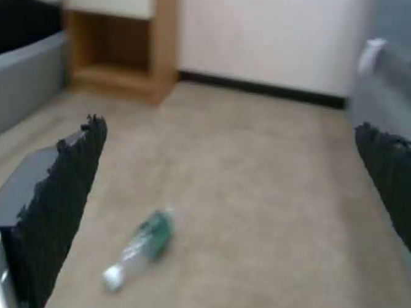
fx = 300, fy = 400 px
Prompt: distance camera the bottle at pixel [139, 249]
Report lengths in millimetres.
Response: 604

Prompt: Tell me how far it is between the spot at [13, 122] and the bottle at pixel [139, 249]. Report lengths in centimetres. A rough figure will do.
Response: 69

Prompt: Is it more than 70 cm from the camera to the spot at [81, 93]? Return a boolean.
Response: true

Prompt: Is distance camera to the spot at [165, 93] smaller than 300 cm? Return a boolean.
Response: true

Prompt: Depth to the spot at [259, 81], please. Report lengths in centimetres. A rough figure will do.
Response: 142

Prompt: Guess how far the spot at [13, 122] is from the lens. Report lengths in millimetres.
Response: 1001

